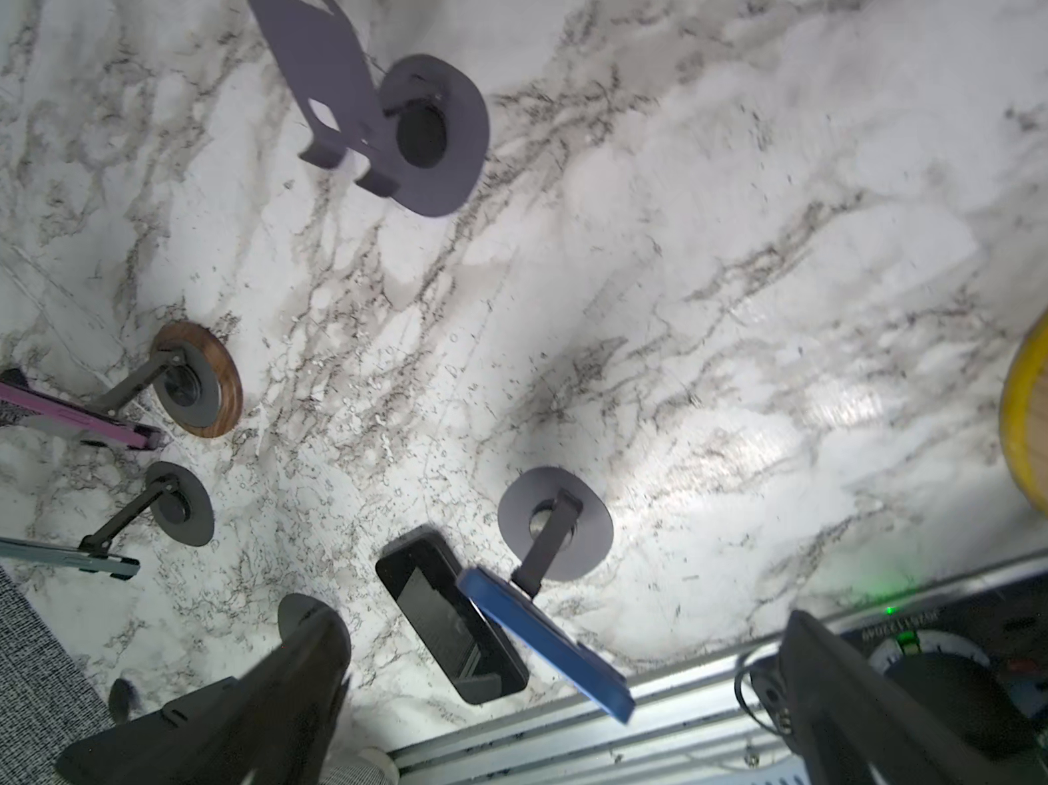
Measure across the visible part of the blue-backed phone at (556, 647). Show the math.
Actual span ~ 6.6 cm
Edges: (464, 573), (634, 709)
Span in pixels = sqrt((634 - 464)**2 + (709 - 573)**2) = 218 px
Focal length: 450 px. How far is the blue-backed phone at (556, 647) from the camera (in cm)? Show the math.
Distance from the camera = focal length * actual span / span in pixels = 450 * 6.6 / 218 = 13.6 cm
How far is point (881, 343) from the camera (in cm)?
24.6
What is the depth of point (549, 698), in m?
0.367
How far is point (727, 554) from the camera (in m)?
0.298
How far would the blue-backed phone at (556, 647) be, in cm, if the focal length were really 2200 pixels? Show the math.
Distance from the camera = focal length * actual span / span in pixels = 2200 * 6.6 / 218 = 66.6 cm
